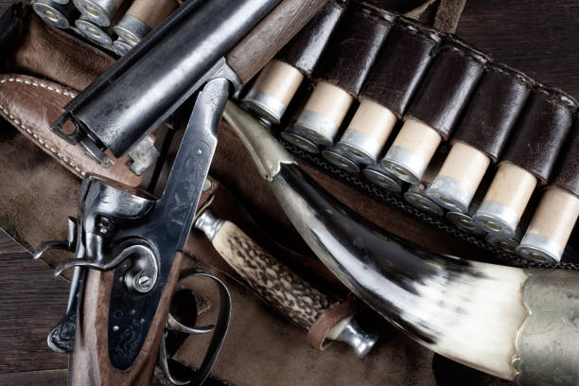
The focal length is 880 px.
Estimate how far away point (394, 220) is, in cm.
48.9
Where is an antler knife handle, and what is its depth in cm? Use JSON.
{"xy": [278, 283], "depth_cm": 46.0}
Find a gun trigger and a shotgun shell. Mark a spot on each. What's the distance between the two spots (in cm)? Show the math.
Gun trigger: pixel (184, 327), depth: about 43.4 cm
Shotgun shell: pixel (367, 132), depth: about 44.8 cm
Gap across the image: about 13.3 cm
Depth gap = 44.8 - 43.4 = 1.4 cm
Straight-line distance = sqrt(gap across the image^2 + depth gap^2) = sqrt(13.3^2 + 1.4^2) = 13.4 cm
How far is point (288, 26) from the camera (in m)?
0.431
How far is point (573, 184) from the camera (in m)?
0.442
